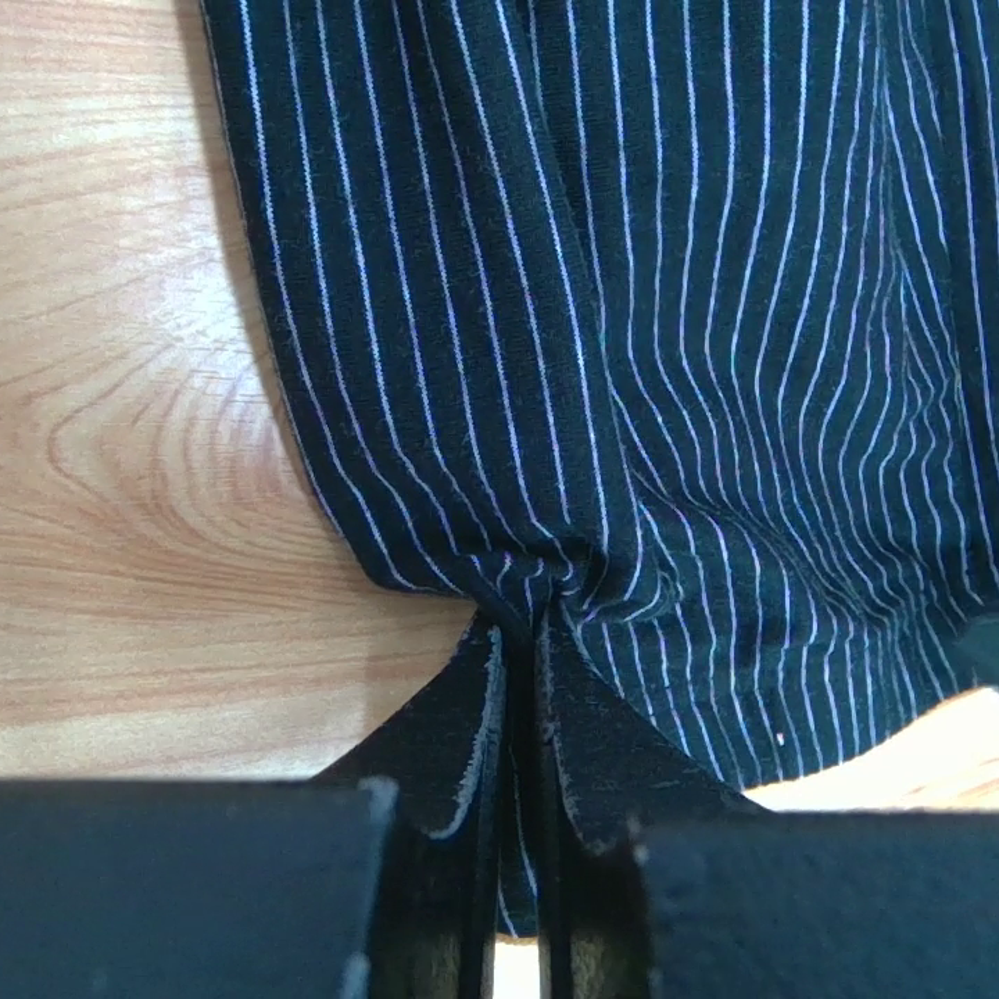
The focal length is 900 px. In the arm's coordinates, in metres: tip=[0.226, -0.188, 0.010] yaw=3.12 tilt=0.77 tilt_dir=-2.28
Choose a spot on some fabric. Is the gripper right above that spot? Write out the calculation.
Fabric: pixel (658, 226)
Going straight down, the gripper lands at: (510, 615)
Gap right in the picture ≈ 0.026 m
Gap up in the picture ≈ 0.064 m
Picture right, in the arm's axes = (cos(yaw), sin(yaw)) = (cos(3.12), sin(3.12)) = (-1.000, 0.022)
Picture up, in the arm's axes = (-sin(yaw), cos(yaw)) = (-0.022, -1.000)
Move = gap right × picture right + gap up × picture up = 0.026 × (-1.000, 0.022) + 0.064 × (-0.022, -1.000) = (-0.027, -0.063) m
Target = tip + move = (0.226, -0.188) + (-0.027, -0.063) = (0.199, -0.251) m
Distance to move = √((-0.027)² + (-0.063)²) = 0.069 m
Lined up (within 0.02 m)? 0.069 ≥ 0.02, so no
